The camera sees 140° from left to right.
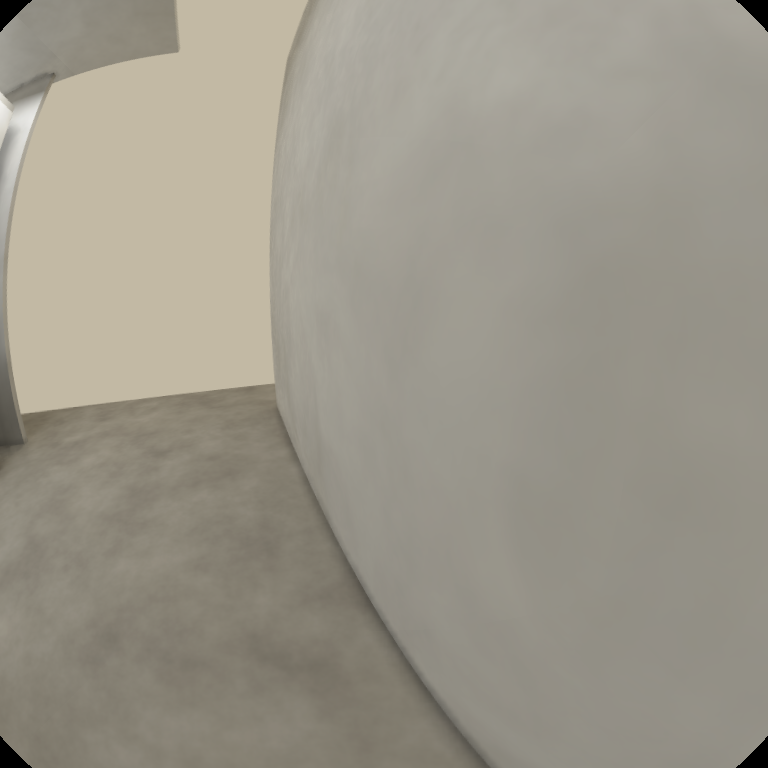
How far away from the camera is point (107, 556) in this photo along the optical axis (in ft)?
1.799

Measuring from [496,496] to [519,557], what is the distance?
0.052 metres

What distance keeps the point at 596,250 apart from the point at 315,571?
31.54 inches

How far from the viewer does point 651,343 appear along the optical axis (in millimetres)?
108

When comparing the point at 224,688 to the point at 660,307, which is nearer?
the point at 660,307

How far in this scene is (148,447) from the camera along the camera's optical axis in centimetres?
127.0

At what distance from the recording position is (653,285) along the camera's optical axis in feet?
0.333

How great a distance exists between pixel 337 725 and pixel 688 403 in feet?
1.997

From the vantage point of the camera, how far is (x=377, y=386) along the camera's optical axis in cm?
40.7

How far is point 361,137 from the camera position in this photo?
1.204 ft

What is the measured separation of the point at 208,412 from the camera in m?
1.845

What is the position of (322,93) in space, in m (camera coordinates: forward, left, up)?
(0.543, 0.156, 0.735)

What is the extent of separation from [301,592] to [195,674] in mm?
317

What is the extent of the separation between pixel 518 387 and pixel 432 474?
0.147 m

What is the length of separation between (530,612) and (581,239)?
260 millimetres

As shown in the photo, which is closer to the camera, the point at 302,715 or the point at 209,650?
the point at 302,715

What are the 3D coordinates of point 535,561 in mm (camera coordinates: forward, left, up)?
(181, -108, -126)

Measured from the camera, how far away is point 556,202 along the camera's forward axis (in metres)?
0.141

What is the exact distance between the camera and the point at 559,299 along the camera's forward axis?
0.507 feet

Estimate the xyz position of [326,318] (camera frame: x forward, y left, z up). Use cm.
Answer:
(60.8, 11.4, 13.0)

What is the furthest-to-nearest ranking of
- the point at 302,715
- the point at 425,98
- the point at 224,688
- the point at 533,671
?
the point at 224,688
the point at 302,715
the point at 425,98
the point at 533,671

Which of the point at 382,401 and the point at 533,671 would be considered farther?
the point at 382,401

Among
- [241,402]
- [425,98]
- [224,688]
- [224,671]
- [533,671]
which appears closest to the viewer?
[533,671]
